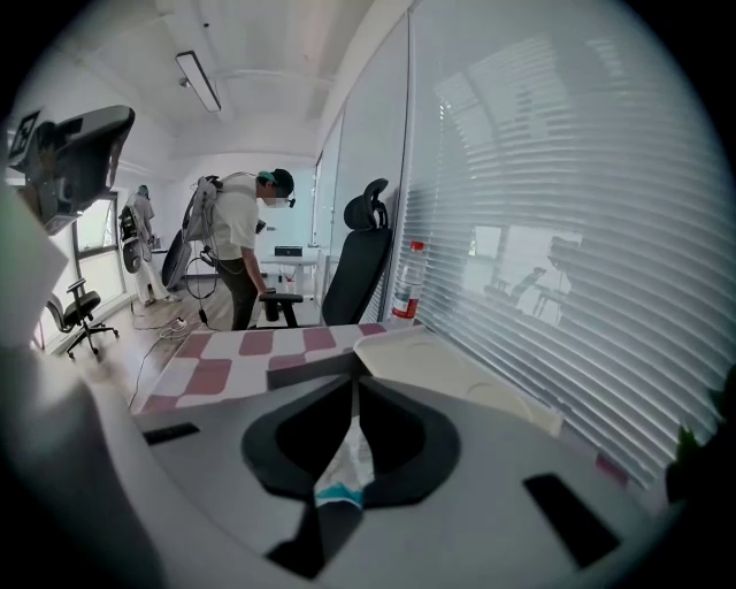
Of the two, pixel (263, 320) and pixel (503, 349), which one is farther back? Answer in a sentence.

Comparing how far pixel (263, 320) and pixel (503, 349) are from the camera, the farther is pixel (263, 320).

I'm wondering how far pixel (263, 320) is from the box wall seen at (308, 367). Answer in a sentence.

In the real scene, the box wall seen at (308, 367) and pixel (263, 320) are separated by 101.0 centimetres, point to point.

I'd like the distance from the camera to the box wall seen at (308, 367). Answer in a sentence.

The box wall seen at (308, 367) is at a depth of 21.1 centimetres.

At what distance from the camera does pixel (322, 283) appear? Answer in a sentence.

The estimated depth of pixel (322, 283) from the camera is 113.3 centimetres.

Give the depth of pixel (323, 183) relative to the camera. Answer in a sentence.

Looking through the camera, pixel (323, 183) is about 208.0 centimetres away.

